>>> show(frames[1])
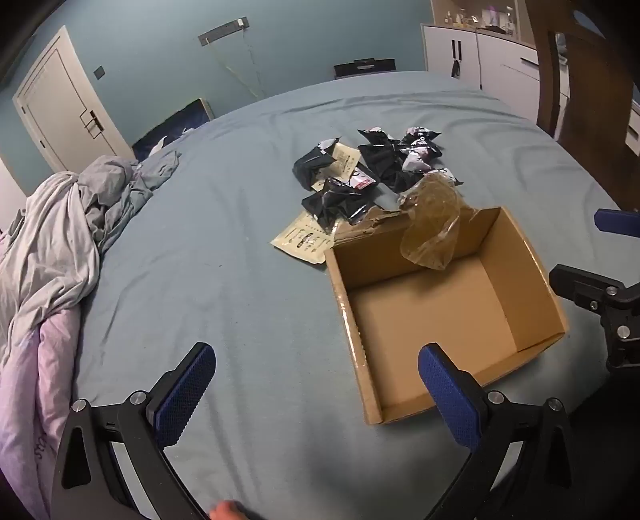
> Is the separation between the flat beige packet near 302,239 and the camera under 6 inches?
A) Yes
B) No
B)
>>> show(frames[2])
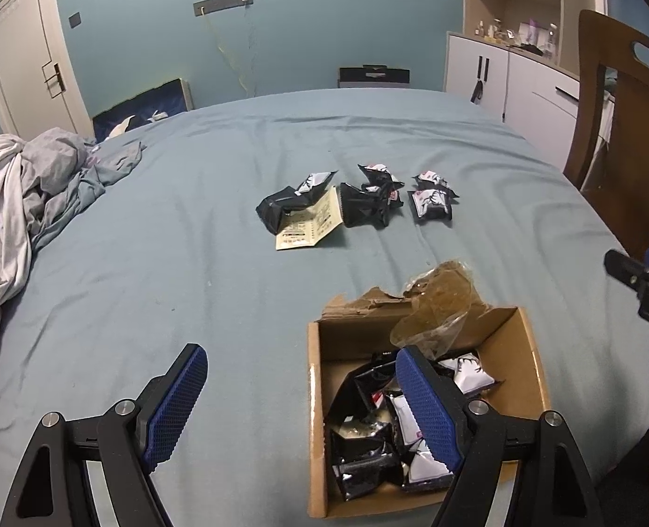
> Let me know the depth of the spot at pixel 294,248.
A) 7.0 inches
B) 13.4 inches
B)
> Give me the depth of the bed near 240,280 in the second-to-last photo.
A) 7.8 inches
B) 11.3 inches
B)
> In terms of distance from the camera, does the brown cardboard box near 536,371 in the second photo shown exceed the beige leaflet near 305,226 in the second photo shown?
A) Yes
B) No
B)
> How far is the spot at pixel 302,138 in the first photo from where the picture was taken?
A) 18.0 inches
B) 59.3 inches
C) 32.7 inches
A)
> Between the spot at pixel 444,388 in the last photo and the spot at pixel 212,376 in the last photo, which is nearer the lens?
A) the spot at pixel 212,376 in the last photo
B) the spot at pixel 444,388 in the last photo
B)
